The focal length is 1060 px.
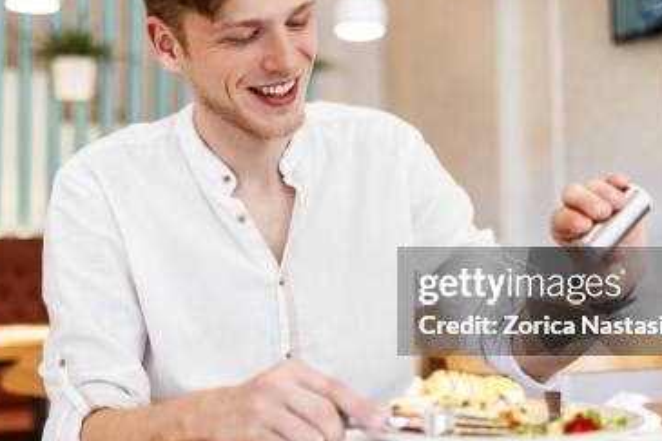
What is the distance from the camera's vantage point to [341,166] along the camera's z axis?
164 centimetres

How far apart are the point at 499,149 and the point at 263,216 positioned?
4.71 m

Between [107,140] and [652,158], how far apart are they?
13.4 feet

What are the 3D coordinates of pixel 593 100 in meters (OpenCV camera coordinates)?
(1.37, -0.63, 5.56)

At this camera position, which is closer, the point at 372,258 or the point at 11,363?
the point at 372,258

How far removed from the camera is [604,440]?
0.94 m

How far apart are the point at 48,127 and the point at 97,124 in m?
0.26

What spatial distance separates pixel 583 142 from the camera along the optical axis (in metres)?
5.65

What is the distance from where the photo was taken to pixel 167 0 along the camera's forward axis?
1451 millimetres

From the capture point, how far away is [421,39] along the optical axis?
6801mm

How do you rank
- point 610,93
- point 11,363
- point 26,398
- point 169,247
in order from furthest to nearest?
point 610,93
point 26,398
point 11,363
point 169,247

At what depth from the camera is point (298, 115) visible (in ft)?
4.73

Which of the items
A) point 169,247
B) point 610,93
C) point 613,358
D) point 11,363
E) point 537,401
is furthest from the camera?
point 610,93

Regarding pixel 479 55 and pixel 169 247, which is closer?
pixel 169 247

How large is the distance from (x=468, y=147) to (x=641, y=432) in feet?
17.6

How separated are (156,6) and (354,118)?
379 mm

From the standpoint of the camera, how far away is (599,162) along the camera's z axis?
555cm

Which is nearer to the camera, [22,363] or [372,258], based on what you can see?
[372,258]

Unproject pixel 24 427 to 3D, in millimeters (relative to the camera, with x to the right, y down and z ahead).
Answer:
(-1183, 798, 4098)

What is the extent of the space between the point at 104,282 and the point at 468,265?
0.54m

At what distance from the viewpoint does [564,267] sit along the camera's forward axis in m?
1.20

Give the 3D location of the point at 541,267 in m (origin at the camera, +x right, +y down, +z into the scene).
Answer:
(0.24, 0.05, 1.25)

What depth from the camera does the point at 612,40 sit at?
5.39 meters
